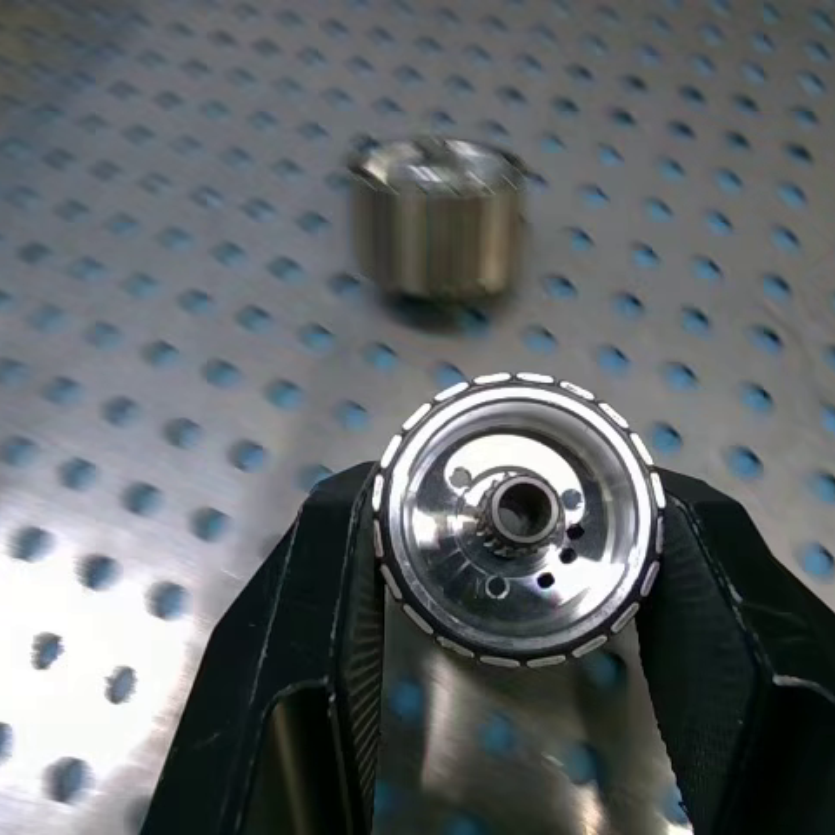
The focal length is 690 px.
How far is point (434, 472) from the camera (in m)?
0.091
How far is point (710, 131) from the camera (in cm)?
18.2
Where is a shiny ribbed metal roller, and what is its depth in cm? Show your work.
Location: (521, 500)
Endpoints: (518, 374), (518, 665)
Size in the image = 665 − 374 = 291 px
Actual size ≈ 3.7 cm
Distance = focal length × actual size ÷ size in the image = 690 × 3.7 ÷ 291 = 8.8 cm
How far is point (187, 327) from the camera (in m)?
0.154
